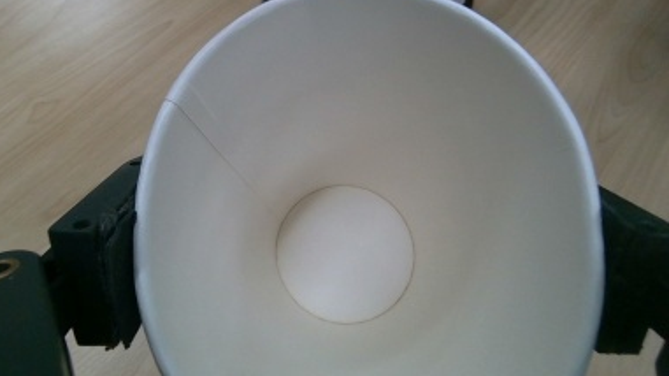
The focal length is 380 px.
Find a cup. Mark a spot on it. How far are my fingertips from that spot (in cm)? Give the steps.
Where the fingertips would meet: pixel (329, 190), depth ≈ 11.4 cm
Cup: pixel (364, 209), depth ≈ 15.9 cm
Ahead = object depth - fingertip depth = 15.9 - 11.4 = 4.5 cm
Right of the fingertips ≈ 1.9 cm
Down from the fingertips ≈ 1.1 cm
Total distance = √(ahead² + right² + down²) = √(4.5² + 1.9² + 1.1²) = 5.0 cm
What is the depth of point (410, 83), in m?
0.098
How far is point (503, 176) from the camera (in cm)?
8.9
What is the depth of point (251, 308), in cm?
10.5
